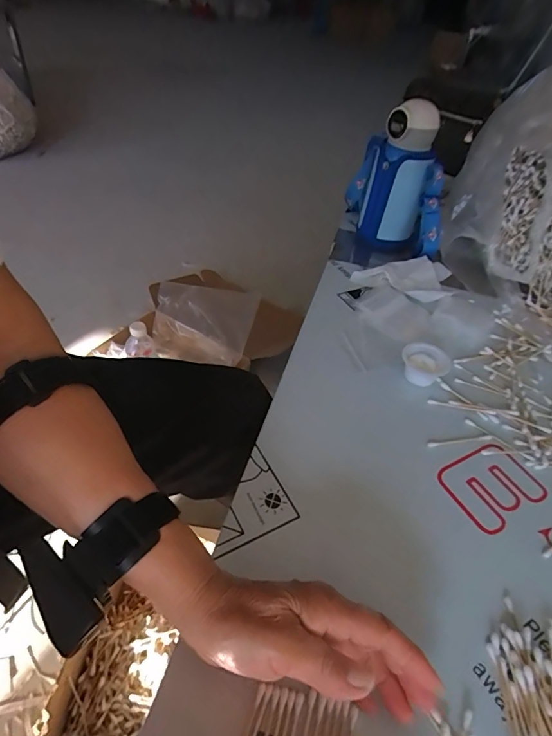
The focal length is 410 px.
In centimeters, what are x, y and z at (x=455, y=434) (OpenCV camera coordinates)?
(18.8, 7.0, 43.3)

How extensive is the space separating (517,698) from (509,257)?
0.531m

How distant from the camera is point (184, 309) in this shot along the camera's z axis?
1.092 metres

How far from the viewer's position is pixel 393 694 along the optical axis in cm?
25.8

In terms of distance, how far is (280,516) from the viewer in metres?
0.354

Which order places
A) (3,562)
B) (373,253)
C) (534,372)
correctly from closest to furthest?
(3,562), (534,372), (373,253)

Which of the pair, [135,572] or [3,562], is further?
[3,562]

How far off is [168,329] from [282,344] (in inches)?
13.53

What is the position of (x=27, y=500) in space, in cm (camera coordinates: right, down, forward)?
(-15.6, 8.3, 25.9)

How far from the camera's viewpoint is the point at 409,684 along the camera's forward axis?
0.820ft

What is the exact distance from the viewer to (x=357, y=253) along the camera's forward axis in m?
0.731

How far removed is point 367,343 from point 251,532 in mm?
277

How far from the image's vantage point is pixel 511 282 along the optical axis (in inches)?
24.01

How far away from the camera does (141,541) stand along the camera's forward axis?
24.7 cm

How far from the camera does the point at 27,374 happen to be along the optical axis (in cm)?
25.2

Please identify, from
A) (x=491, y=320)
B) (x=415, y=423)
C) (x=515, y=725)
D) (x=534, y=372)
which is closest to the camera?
(x=515, y=725)

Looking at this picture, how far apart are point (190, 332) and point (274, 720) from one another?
2.985 ft

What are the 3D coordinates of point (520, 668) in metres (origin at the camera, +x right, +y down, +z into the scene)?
(0.165, 0.203, 0.280)

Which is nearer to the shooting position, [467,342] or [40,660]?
[467,342]

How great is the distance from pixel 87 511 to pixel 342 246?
624 mm

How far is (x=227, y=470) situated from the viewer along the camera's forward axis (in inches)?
16.87

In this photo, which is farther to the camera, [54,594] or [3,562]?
[3,562]

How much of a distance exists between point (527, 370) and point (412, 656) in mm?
382
